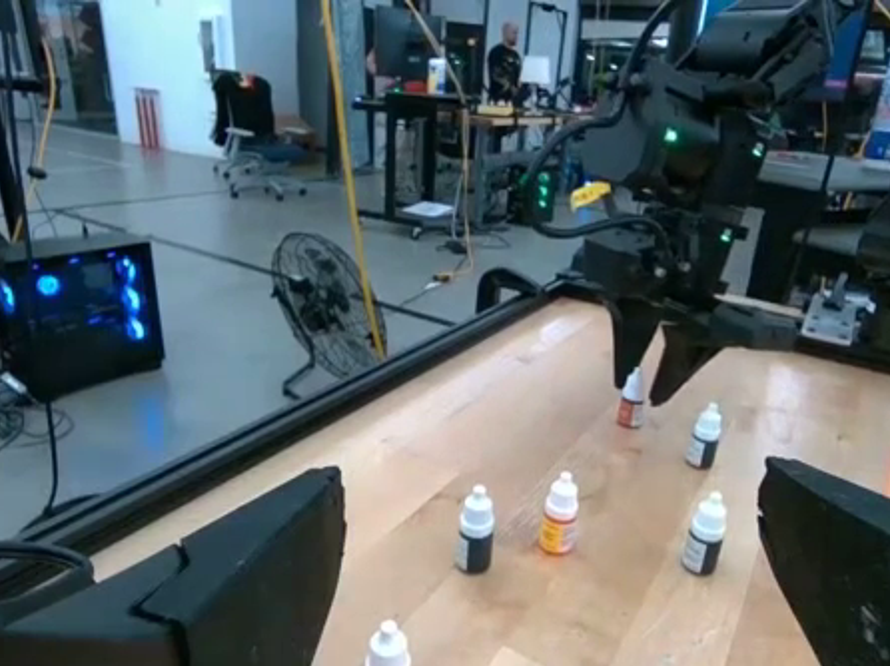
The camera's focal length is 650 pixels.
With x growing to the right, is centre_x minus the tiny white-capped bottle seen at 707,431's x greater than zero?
No
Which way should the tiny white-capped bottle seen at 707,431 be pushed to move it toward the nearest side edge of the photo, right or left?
Right
